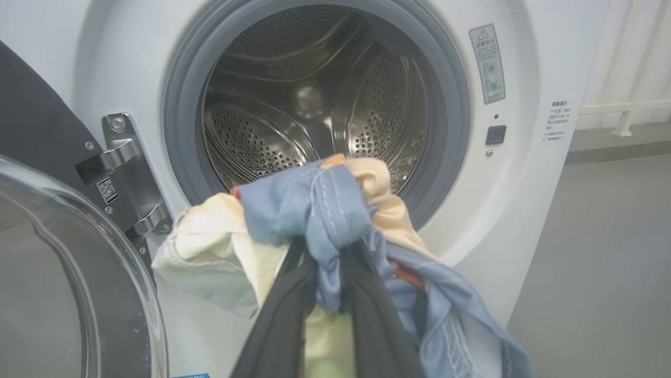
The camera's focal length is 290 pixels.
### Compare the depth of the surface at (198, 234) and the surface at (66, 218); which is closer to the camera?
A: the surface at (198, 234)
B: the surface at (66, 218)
A

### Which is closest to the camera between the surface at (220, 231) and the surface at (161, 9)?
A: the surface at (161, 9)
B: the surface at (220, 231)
B

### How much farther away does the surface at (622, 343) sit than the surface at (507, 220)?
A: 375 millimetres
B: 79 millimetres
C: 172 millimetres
C

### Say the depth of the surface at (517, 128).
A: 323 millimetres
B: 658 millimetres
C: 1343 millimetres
A

